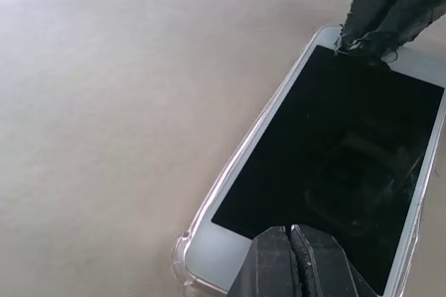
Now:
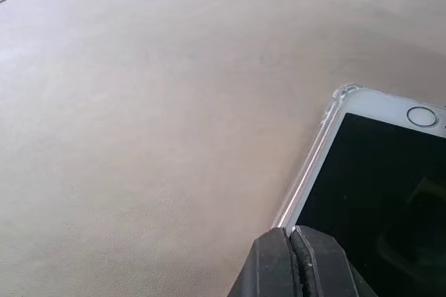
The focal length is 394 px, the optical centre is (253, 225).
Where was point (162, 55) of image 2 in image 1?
[162, 24]
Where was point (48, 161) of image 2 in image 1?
[59, 108]
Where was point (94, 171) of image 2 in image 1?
[98, 118]
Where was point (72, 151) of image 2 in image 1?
[79, 101]
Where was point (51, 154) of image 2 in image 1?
[61, 103]
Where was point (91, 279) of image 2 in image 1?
[92, 202]
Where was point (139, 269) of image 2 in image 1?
[133, 196]
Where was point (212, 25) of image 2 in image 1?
[209, 0]
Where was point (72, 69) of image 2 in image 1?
[81, 33]
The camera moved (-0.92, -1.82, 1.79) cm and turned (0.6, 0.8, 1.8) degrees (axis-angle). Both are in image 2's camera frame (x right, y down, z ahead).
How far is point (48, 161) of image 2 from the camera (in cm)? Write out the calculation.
Match in image 1: (59, 108)
Lens distortion: small
With the camera's turn undone = (59, 108) rotated by (-0.6, -0.8, -1.8) degrees = (49, 118)
Parallax in y = 118 − 161 = -43 px
Pixels from centre = 118 − 225 = -107 px
Depth = (focal length × move down − pixels from centre × move ahead) / parallax = (394 × (-1.82) − (-107) × 1.79) / (-43) = (-717.08 − (-191.53)) / (-43) = -525.55 / (-43) = 12.2 cm
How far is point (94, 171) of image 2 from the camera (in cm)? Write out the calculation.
Match in image 1: (98, 118)
Lens distortion: small
With the camera's turn undone = (98, 118) rotated by (-0.6, -0.8, -1.8) degrees = (89, 127)
Parallax in y = 127 − 171 = -44 px
Pixels from centre = 127 − 225 = -98 px
Depth = (focal length × move down − pixels from centre × move ahead) / parallax = (394 × (-1.82) − (-98) × 1.79) / (-44) = (-717.08 − (-175.42)) / (-44) = -541.66 / (-44) = 12.3 cm
